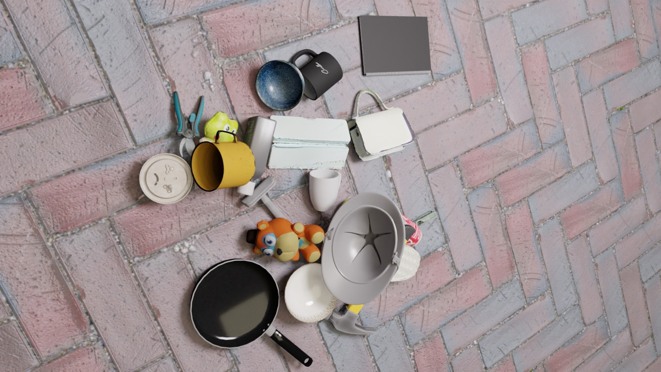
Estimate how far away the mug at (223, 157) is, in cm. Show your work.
Edges: (190, 161), (255, 161)
Actual size ≈ 13.3 cm
Size in pixels = 255 − 190 = 65 px
Focal length ≈ 470 px
Depth = focal length × actual size ÷ size in pixels = 470 × 13.3 ÷ 65 = 96.2 cm
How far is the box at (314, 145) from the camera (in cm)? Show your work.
Edges: (272, 143), (348, 148)
Actual size ≈ 18.5 cm
Size in pixels = √((348 − 272)² + (148 − 143)²) = 76 px
Depth = focal length × actual size ÷ size in pixels = 470 × 18.5 ÷ 76 = 114.4 cm
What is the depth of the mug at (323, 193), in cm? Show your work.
Edges: (324, 168), (324, 211)
Actual size ≈ 10.5 cm
Size in pixels = 211 − 168 = 43 px
Depth = focal length × actual size ÷ size in pixels = 470 × 10.5 ÷ 43 = 114.8 cm
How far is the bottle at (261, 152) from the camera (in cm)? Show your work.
Edges: (263, 117), (245, 195)
Actual size ≈ 17.9 cm
Size in pixels = √((263 − 245)² + (195 − 117)²) = 80 px
Depth = focal length × actual size ÷ size in pixels = 470 × 17.9 ÷ 80 = 105.2 cm
